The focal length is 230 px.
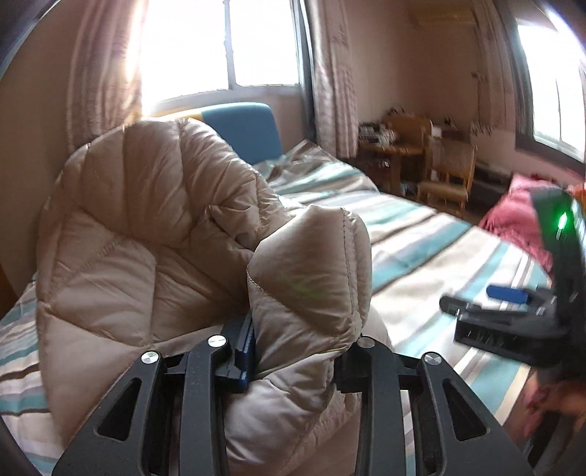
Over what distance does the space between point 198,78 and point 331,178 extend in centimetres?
102.4

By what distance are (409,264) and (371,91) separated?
1.900m

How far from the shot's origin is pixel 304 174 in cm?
90.8

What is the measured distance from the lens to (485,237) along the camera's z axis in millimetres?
326

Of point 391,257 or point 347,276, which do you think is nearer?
point 347,276

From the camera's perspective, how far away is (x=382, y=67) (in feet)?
4.853

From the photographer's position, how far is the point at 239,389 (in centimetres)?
6.8

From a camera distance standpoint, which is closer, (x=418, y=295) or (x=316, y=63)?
(x=418, y=295)

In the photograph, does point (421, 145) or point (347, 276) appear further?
point (421, 145)

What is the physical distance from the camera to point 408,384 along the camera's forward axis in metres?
0.063

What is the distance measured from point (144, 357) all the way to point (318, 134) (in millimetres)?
1500

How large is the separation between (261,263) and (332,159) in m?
0.951

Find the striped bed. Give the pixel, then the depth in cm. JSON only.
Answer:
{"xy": [421, 238], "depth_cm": 34.7}

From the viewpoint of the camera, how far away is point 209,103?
1.056 m

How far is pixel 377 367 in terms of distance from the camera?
2.52 inches

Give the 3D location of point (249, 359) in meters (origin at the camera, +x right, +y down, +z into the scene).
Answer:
(-0.017, 0.043, 0.077)

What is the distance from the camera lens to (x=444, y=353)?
16.5 cm

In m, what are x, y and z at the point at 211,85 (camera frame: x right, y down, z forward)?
(-0.490, -0.952, 1.039)
